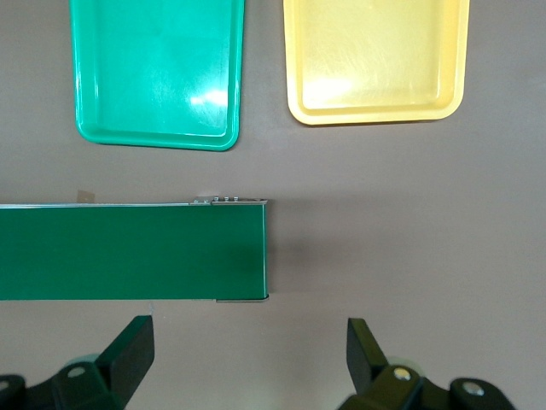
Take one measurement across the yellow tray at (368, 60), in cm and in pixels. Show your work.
Actual size ≈ 26.5 cm
Edges: (287, 62), (464, 62)
Size in pixels = 464 − 287 = 177 px
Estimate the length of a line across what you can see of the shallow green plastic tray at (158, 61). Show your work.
Actual size ≈ 25.3 cm
Edges: (74, 75), (240, 75)
Size in pixels = 240 − 74 = 166 px
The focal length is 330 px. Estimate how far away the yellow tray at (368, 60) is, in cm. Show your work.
Depth = focal length × actual size ÷ size in pixels = 330 × 26.5 ÷ 177 = 49.4 cm
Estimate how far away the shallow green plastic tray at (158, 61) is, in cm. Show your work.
Depth = focal length × actual size ÷ size in pixels = 330 × 25.3 ÷ 166 = 50.3 cm
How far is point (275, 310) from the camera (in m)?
0.595
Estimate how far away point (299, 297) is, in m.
0.590
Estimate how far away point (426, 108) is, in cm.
51.2
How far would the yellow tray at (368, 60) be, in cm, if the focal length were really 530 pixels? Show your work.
Depth = focal length × actual size ÷ size in pixels = 530 × 26.5 ÷ 177 = 79.4 cm
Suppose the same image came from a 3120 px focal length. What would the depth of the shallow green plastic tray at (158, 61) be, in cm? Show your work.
Depth = focal length × actual size ÷ size in pixels = 3120 × 25.3 ÷ 166 = 475.5 cm
